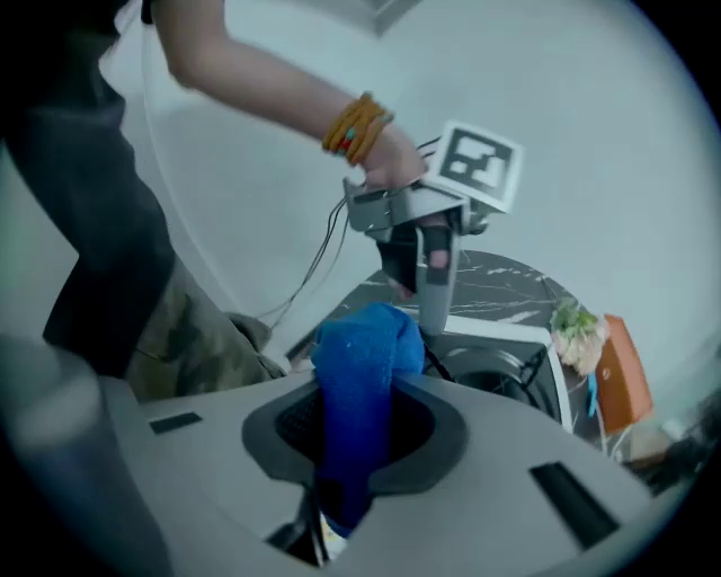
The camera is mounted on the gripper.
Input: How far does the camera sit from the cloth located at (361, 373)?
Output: It's about 0.079m away.
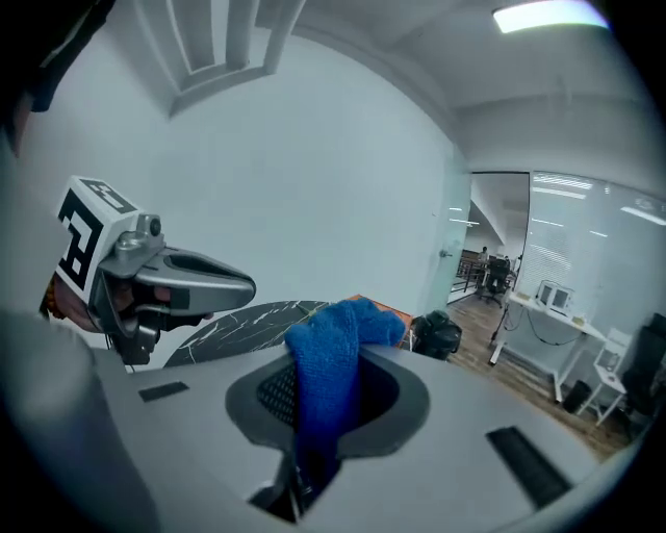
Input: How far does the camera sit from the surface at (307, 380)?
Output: It's about 0.070m away.
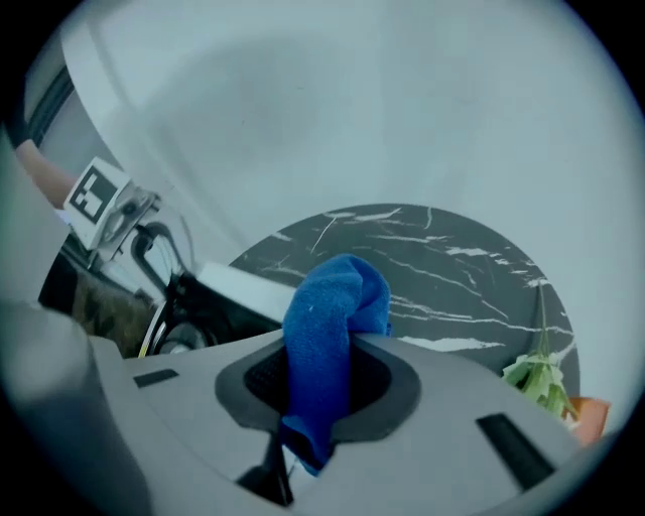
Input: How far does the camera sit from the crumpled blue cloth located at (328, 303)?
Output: It's about 0.085m away.
